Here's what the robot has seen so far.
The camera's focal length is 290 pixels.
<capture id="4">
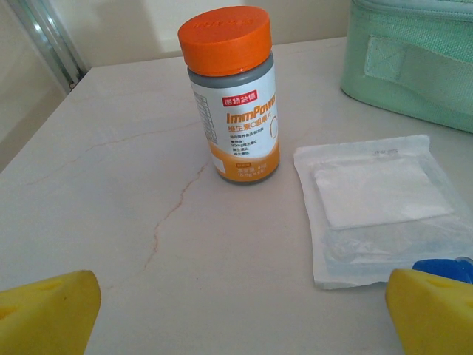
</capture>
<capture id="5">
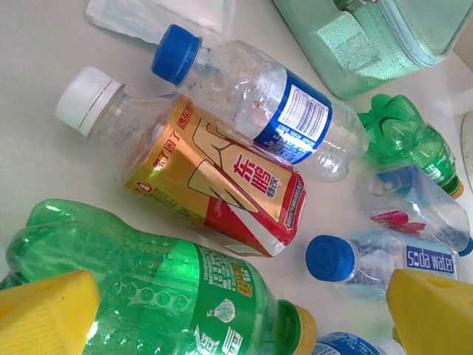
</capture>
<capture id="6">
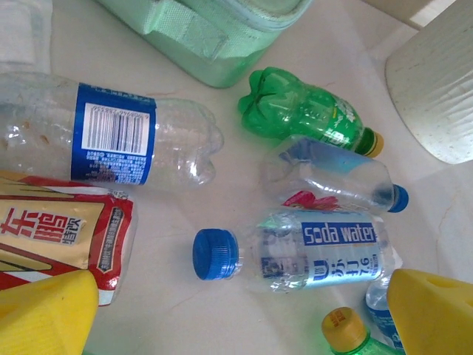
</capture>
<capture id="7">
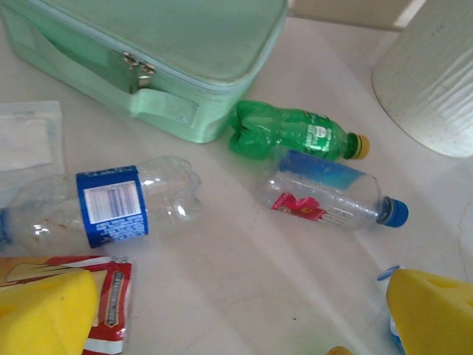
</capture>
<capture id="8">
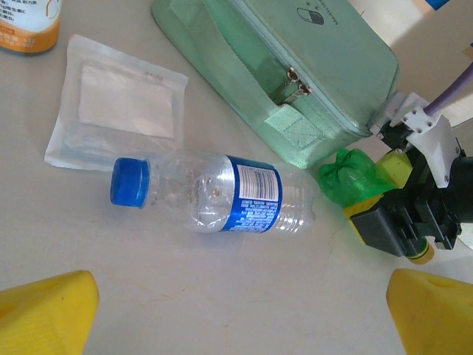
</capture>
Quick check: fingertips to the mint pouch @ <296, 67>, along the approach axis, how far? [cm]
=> 18.8
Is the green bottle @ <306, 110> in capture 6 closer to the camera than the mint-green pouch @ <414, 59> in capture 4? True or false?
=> false
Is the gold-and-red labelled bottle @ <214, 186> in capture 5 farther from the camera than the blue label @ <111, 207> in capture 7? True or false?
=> false
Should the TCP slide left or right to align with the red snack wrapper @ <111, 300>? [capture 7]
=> left
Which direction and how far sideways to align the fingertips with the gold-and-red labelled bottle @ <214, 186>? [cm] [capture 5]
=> 1.3 left
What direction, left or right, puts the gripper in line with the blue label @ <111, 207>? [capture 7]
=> left
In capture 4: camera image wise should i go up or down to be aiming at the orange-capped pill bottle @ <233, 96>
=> up
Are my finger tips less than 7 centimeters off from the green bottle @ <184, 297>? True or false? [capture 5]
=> true
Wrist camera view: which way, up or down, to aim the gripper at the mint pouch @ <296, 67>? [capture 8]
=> up
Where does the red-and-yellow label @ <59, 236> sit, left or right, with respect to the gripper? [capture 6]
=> left
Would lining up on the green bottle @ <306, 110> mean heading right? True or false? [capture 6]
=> true
